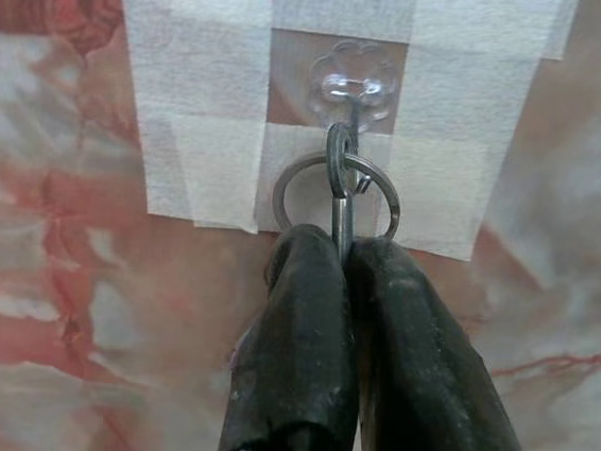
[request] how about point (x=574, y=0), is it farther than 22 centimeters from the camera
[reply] no
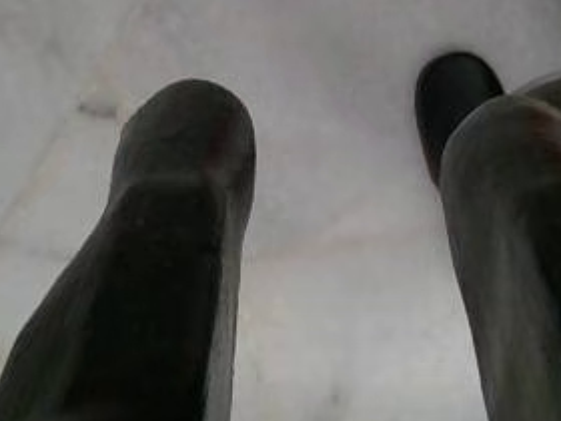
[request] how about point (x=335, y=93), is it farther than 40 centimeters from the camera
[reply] yes
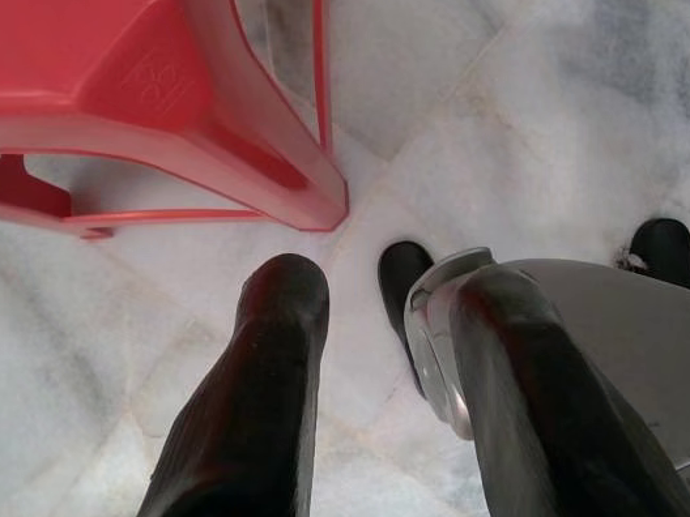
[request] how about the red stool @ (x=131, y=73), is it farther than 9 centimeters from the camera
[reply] yes
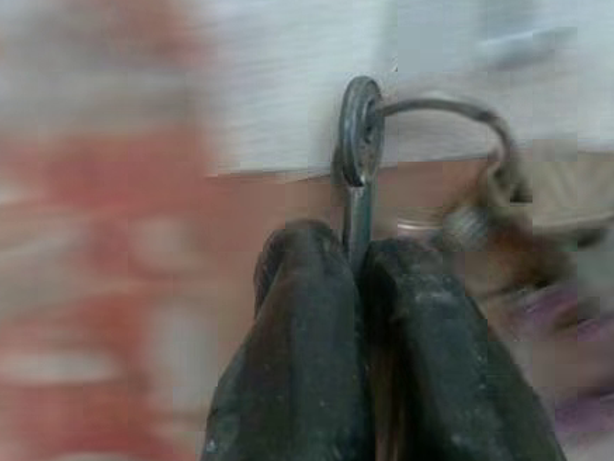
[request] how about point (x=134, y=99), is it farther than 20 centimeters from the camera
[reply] no
